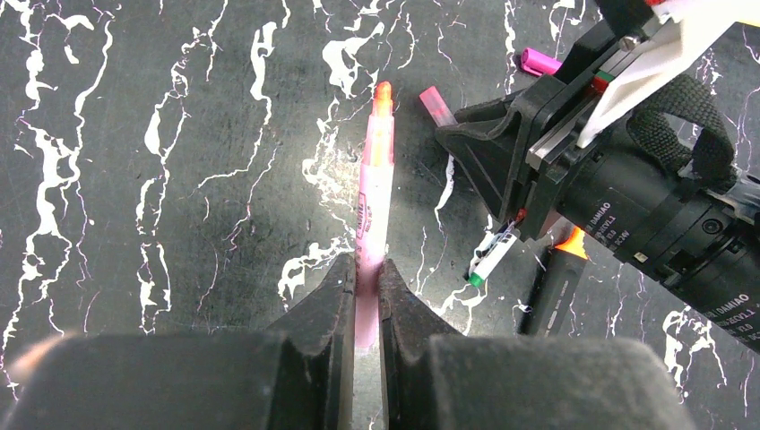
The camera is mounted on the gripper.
<question>If the picture were rotated 270 degrees clockwise, would the pink cap @ (531, 57) appear above or below the pink pen @ (375, 176)?
a) below
b) above</question>
<answer>b)</answer>
<question>To crop this photo so the pink pen @ (375, 176) stays in but the pink cap @ (531, 57) is cut off, which side should I trim from, right or left?
a) left
b) right</question>
<answer>b)</answer>
